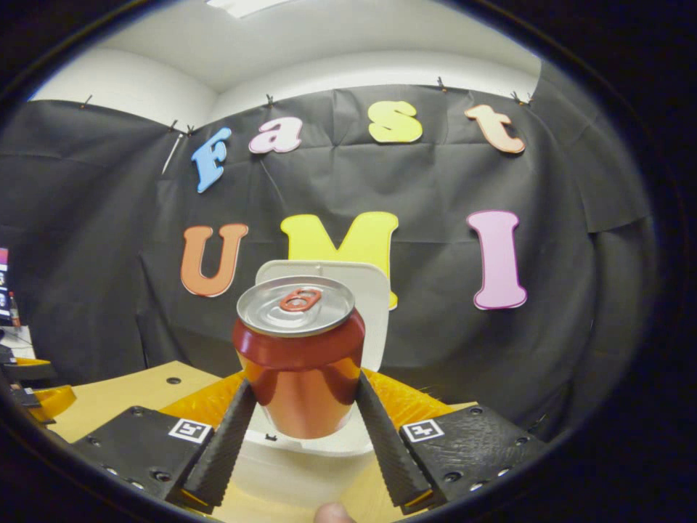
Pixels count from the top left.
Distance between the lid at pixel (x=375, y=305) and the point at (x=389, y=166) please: 551 mm
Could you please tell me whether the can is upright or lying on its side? The can is upright.
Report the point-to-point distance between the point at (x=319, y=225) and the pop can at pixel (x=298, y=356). 603 mm
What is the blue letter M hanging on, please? The M is yellow, and it's on black cloth.
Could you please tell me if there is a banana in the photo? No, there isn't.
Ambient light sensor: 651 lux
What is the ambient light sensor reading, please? 651 lux
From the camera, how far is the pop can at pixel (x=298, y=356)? 83 mm
